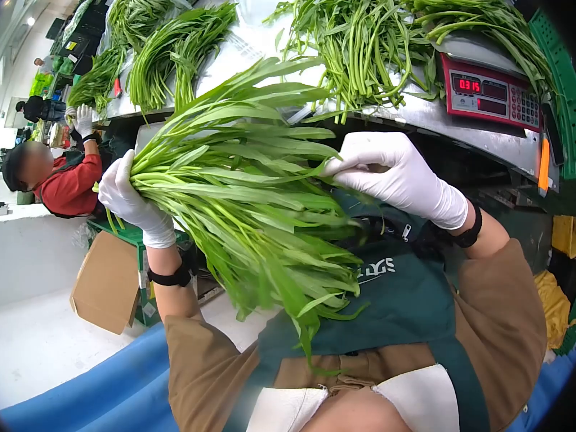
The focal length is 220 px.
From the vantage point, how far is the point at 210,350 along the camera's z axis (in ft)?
0.841

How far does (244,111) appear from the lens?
17.3 centimetres

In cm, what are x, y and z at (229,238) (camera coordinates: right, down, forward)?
(-5.2, 2.0, 19.2)

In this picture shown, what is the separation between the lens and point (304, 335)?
0.183 meters

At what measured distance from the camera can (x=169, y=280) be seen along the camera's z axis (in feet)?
1.052

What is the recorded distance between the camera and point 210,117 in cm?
16.7

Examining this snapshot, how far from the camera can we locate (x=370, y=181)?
0.198 m

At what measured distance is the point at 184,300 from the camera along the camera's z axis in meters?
0.340

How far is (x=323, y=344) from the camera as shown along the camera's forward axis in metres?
0.224

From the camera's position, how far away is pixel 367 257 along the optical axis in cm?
35.5

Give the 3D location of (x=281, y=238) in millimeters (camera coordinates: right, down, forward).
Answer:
(-6, 21, 201)
